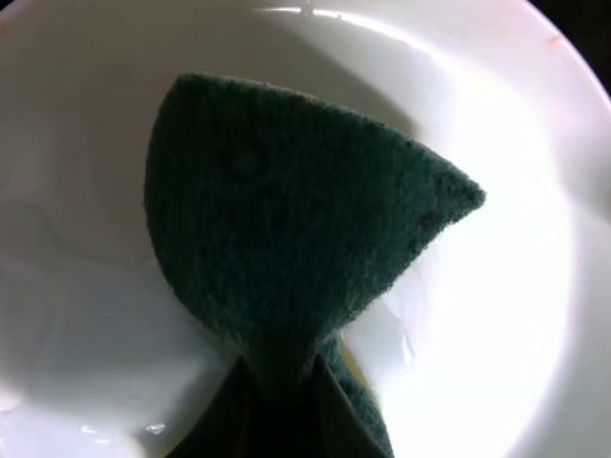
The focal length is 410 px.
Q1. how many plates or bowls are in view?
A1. just one

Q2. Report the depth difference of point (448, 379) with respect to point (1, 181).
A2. 3.3 cm.

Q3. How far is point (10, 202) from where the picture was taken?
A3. 9.0 cm.

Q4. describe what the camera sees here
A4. A dark gripper is pinching a dark green scrubbing pad over a shiny white dish, with bright light reflecting off the right side.

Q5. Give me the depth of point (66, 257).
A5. 9.5 cm.

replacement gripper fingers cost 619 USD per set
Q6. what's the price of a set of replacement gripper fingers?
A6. 619 USD

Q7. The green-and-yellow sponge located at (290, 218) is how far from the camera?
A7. 7.3 cm.

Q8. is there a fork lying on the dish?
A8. No, there's no fork on it.

